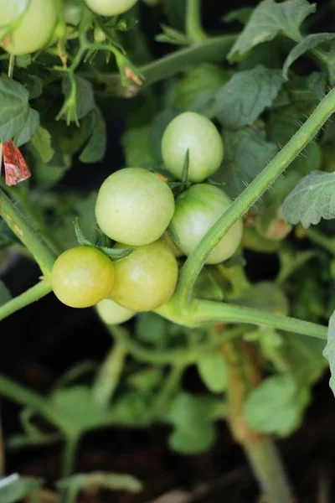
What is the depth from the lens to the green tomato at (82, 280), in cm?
59.5
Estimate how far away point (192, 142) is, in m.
0.637
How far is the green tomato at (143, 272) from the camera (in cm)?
61.2
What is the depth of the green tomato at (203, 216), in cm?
62.6
